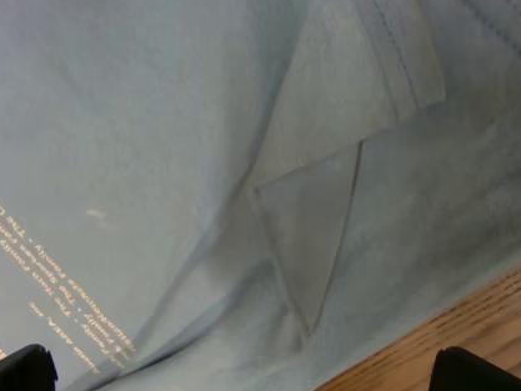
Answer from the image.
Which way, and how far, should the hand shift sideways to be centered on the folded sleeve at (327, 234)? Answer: 33 mm to the right
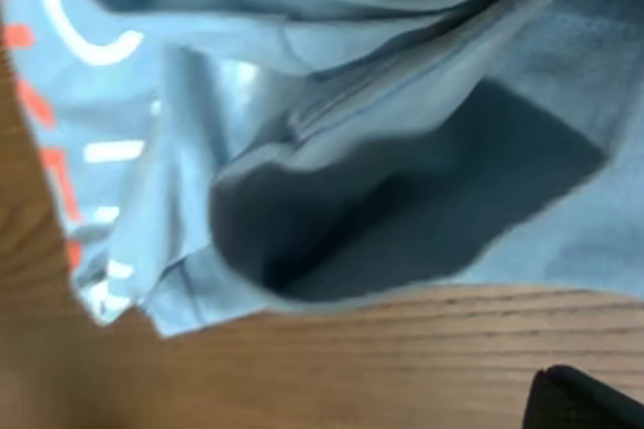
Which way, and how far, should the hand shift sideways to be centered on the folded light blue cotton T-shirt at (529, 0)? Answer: 58 mm to the right
